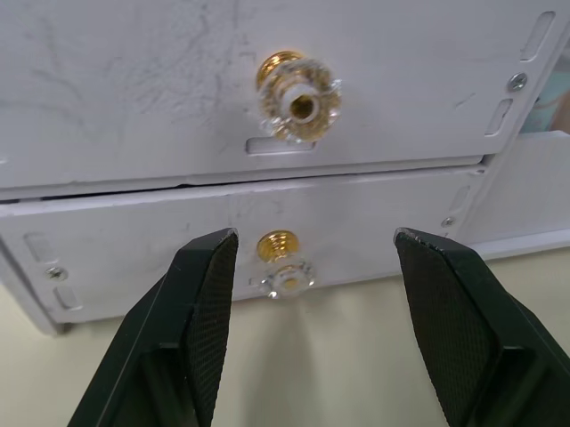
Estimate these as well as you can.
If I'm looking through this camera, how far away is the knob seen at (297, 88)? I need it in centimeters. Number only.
7.8
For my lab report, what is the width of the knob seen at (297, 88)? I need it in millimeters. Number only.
19
